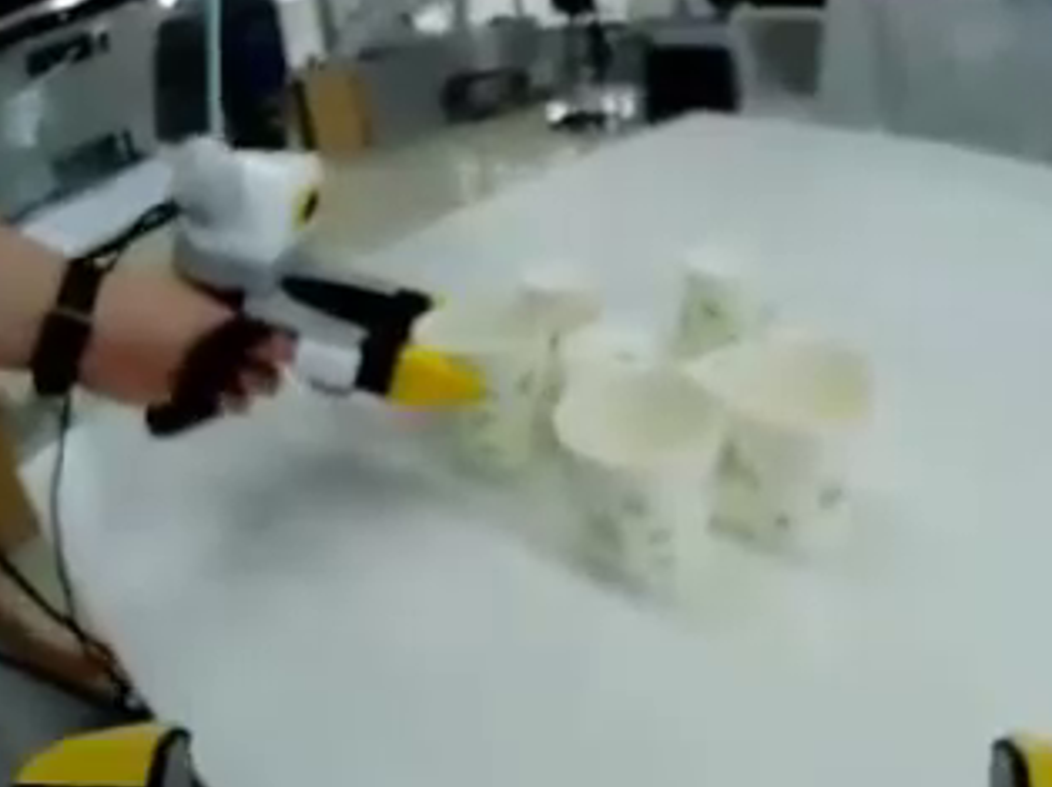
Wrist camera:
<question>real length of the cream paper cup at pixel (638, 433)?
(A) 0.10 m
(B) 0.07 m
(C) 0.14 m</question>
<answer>A</answer>
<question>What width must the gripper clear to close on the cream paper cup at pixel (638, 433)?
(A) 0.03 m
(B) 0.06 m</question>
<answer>B</answer>
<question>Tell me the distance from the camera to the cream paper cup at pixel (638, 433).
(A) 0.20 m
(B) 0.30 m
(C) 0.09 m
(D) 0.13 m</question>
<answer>B</answer>
